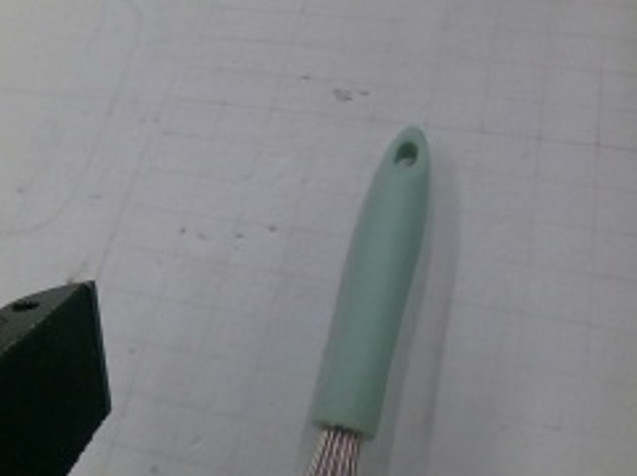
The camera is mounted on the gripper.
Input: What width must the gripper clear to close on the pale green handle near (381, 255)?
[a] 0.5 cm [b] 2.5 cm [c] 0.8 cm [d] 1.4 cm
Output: b
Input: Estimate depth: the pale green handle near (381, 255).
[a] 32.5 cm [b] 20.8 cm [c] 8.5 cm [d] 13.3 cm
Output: b
